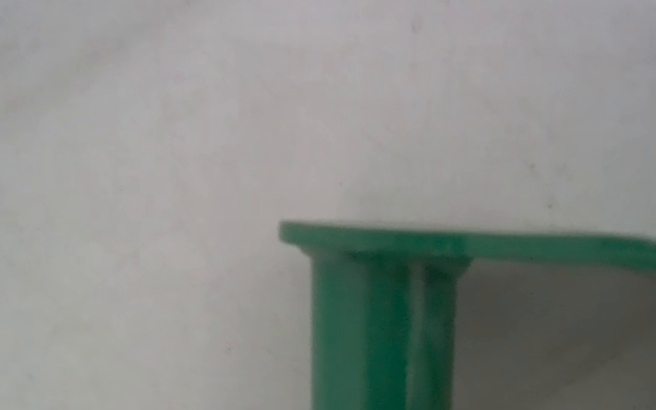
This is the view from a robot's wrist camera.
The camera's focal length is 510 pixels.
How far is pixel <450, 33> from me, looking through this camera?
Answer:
The depth is 9.0 centimeters.
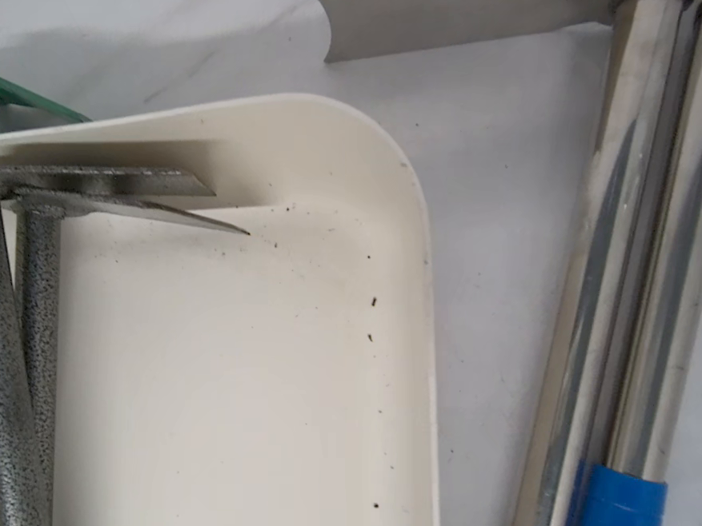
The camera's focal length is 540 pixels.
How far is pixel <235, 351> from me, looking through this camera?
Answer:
The depth is 25.9 centimeters.
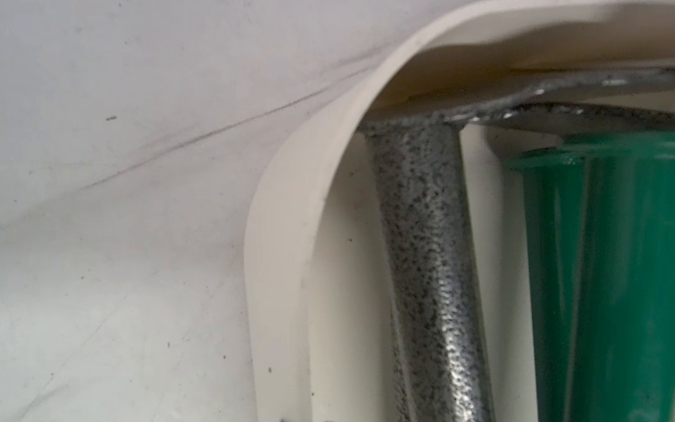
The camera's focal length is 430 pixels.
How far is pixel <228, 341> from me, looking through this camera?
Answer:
The depth is 14.5 centimeters.
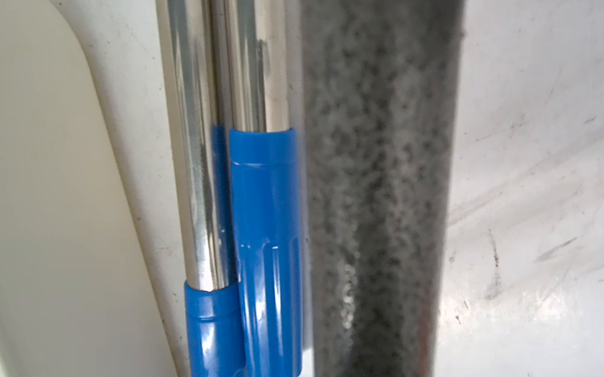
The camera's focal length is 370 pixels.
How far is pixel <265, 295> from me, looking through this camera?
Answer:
The depth is 15.5 centimeters.
